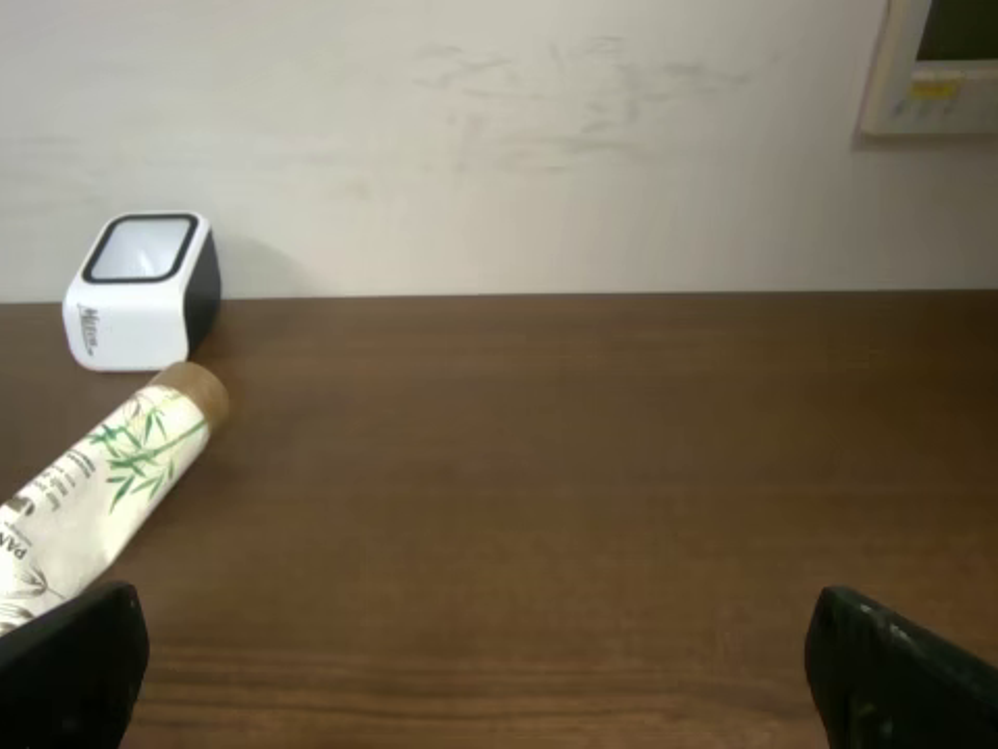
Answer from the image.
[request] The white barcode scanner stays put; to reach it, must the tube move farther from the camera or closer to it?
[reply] Farther
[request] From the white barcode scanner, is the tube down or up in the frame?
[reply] Down
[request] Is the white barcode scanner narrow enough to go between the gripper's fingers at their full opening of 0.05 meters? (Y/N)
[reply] N
